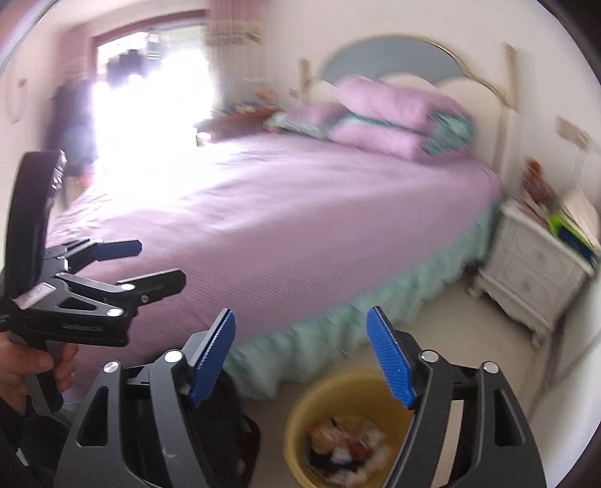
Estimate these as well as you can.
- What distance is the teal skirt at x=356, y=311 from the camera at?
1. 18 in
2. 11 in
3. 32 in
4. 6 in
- 1
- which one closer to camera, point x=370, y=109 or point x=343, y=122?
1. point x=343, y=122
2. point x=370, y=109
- 2
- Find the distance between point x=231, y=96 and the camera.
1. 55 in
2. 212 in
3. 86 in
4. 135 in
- 3
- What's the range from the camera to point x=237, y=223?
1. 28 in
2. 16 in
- 2
